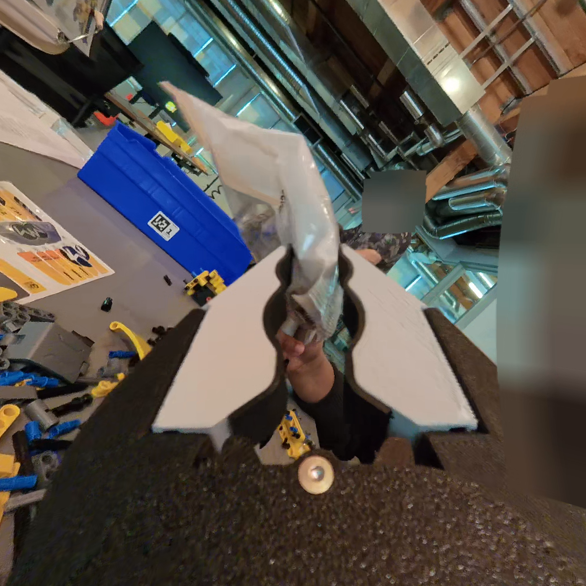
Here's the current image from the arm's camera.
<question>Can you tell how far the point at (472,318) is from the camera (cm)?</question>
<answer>About 312.2 cm from the camera.</answer>
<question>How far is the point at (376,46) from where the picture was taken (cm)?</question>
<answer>It's about 348.8 cm away.</answer>
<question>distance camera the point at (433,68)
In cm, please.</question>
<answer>Roughly 223.4 cm from the viewpoint.</answer>
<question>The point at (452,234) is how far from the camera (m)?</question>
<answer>Roughly 3.828 m.</answer>
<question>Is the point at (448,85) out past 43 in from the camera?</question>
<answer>Yes.</answer>
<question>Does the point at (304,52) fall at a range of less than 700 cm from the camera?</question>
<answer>Yes.</answer>
